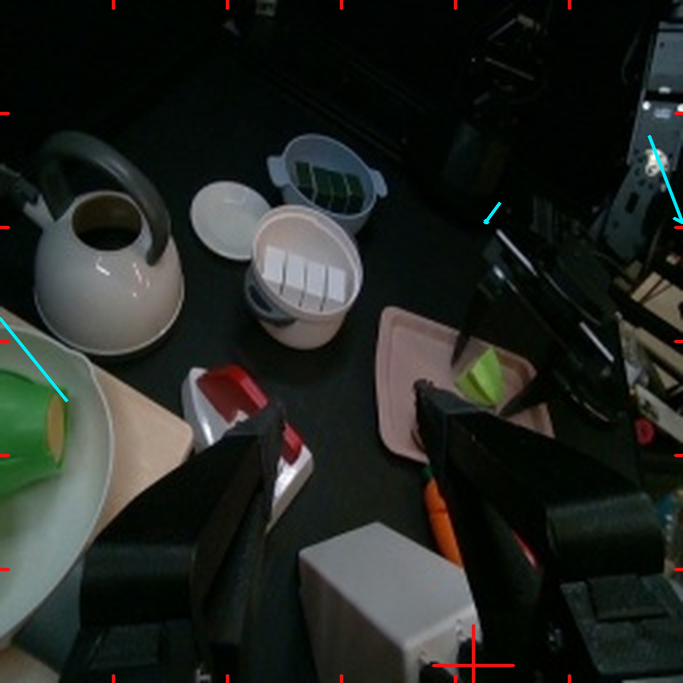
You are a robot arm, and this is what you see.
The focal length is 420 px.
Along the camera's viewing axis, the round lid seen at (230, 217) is 47.1 cm out.
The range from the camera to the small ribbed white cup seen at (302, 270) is 41.6 cm.
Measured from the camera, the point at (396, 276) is 51.4 cm away.
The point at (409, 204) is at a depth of 59.3 cm.
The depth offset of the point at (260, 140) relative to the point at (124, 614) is 48.3 cm.
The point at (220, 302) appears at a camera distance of 41.4 cm.
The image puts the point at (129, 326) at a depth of 33.7 cm.
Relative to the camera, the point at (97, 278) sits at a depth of 31.9 cm.
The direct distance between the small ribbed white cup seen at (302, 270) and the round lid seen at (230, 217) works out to 11.5 cm.
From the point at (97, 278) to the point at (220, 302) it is 11.6 cm.
